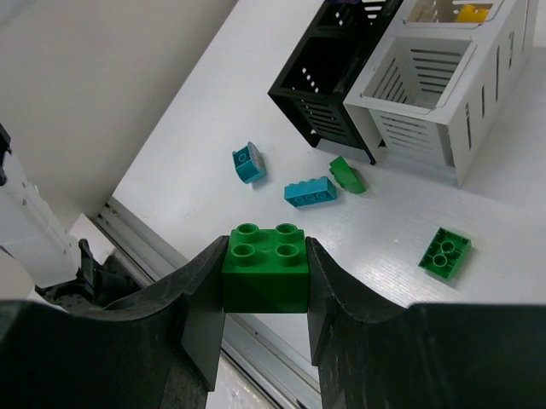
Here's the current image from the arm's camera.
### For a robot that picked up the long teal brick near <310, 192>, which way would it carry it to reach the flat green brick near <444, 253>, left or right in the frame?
Right.

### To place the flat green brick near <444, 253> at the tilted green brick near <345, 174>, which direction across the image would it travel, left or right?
Left.

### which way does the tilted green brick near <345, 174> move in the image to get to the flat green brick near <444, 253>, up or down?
Down.

